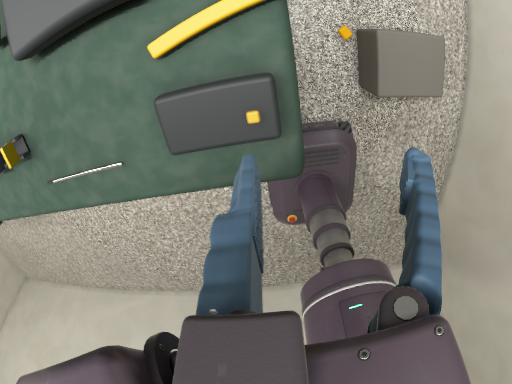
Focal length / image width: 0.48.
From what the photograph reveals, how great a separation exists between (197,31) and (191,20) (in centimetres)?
1.8

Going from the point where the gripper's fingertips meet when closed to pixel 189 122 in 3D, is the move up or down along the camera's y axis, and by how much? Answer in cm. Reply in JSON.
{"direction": "up", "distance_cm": 8.4}

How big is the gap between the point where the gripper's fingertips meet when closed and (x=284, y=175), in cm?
23.3

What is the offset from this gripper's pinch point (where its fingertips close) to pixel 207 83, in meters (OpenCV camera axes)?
(-0.071, -0.136, 0.113)

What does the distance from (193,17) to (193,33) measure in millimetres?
23

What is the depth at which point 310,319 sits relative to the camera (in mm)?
557

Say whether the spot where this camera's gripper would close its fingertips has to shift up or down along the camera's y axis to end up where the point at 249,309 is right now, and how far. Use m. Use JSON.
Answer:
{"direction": "down", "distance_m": 0.061}

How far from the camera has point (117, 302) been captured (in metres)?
1.940

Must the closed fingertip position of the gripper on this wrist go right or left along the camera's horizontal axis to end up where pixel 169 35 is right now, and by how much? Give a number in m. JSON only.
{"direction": "left", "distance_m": 0.121}

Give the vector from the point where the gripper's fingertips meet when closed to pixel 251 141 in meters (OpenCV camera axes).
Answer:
(-0.009, -0.058, 0.153)

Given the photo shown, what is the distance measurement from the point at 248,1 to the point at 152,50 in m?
0.148

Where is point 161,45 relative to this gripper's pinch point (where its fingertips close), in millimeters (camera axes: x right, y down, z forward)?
(-134, -187, 76)

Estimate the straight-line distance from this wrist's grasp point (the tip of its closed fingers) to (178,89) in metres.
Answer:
0.217

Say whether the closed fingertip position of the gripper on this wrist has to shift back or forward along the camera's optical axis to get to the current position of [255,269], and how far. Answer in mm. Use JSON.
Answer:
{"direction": "back", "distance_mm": 87}

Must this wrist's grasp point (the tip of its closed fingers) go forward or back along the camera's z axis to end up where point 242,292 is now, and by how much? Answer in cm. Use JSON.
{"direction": "back", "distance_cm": 11.2}

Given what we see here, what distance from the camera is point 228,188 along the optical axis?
1.348 m

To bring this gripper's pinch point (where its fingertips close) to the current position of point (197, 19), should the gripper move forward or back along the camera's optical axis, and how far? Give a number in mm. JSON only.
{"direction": "forward", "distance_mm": 58}

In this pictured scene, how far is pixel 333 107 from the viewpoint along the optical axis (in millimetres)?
1075

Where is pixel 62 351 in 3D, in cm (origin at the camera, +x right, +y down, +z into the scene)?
(-186.1, 153.4, 144.9)

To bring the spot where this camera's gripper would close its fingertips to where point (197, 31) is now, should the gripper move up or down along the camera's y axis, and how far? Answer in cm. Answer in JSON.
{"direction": "up", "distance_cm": 20.0}
